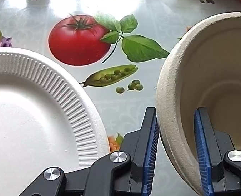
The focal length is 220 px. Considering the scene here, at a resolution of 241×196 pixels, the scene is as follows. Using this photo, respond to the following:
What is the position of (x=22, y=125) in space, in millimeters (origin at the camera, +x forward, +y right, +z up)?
(173, -83, -25)

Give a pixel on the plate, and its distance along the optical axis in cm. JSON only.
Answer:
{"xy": [8, 126], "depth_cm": 17.3}

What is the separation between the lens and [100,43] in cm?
22.9

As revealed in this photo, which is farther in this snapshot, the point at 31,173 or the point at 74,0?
the point at 74,0

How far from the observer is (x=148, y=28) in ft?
0.803

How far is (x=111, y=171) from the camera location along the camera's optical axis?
8.0cm

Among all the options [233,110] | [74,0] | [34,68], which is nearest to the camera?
[233,110]

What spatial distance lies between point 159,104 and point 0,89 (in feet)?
0.481

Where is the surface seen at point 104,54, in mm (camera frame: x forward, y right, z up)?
(225, -17, 44)

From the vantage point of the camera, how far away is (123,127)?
0.194 meters

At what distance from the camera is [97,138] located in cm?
16.0

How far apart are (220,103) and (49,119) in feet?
0.440

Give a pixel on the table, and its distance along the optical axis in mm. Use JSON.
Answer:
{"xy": [40, 4], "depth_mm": 244}

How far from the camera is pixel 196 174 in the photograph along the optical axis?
0.091 meters

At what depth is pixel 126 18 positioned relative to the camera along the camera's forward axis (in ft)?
0.813

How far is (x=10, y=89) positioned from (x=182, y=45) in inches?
5.83

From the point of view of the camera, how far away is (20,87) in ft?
0.582

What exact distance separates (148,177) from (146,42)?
7.11 inches

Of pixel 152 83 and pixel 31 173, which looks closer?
pixel 31 173
